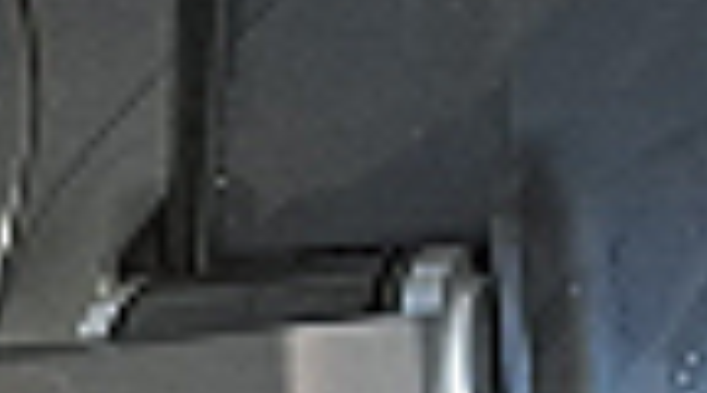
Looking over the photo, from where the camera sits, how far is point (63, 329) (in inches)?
19.82

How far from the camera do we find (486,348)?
0.350 metres

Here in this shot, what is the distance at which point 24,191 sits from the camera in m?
0.532

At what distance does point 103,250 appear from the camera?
1.654 feet

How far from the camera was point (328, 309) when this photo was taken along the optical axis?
1.139 ft

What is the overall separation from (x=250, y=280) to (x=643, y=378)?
180mm

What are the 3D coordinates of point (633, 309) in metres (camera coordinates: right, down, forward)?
(0.128, 0.052, 0.379)

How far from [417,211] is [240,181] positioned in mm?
111

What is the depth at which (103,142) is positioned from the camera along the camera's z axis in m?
0.521

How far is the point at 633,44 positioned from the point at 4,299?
0.384 m

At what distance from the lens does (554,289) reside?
39.4cm

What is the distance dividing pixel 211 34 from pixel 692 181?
301mm

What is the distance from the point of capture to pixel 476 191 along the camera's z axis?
1.478ft

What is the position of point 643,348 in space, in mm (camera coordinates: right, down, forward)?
(131, 69, 373)

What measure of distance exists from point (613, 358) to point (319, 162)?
201 millimetres

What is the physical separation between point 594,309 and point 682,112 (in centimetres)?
10.1

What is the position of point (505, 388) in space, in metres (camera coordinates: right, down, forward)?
(0.067, 0.084, 0.366)

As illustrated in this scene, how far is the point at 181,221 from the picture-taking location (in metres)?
0.496
